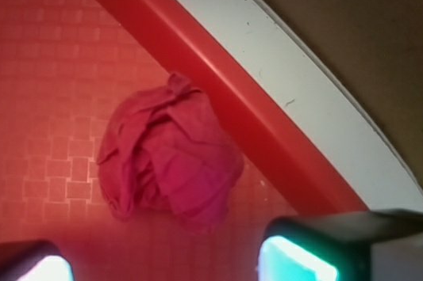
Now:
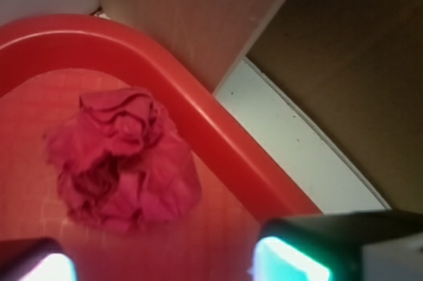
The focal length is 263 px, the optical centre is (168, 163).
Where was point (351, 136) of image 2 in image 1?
[306, 17]
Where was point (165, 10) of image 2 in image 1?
out of view
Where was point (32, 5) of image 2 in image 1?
out of view
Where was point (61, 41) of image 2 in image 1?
out of view
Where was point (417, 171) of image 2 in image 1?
[377, 47]
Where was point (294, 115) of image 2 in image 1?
[248, 0]
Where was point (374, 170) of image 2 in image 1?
[335, 56]
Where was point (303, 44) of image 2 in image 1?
out of view
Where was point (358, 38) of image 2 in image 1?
out of view
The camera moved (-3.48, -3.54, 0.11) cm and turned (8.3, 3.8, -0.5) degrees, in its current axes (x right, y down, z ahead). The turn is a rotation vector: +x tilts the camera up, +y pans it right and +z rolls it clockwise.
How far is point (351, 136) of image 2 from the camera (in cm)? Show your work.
Match in image 1: (306, 17)
Lens distortion: too large to triangulate
Depth by eye ~ 12.4 cm
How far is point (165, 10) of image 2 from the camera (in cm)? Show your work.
Match in image 1: out of view, so can't triangulate
Depth by eye ~ 9.6 cm
